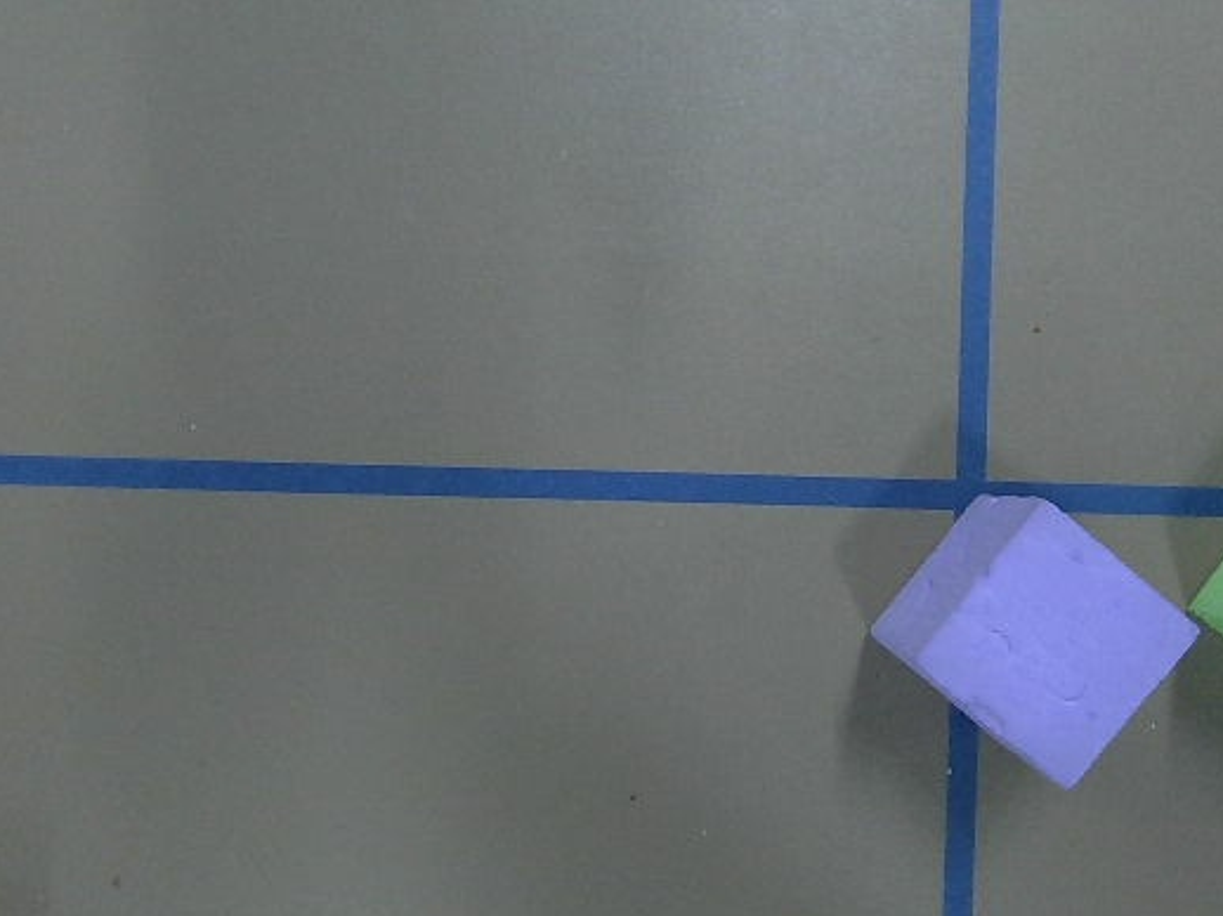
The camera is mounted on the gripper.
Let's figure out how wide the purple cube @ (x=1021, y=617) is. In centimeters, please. roughly 7.5 cm
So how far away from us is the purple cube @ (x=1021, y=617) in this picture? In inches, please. roughly 12.1 in
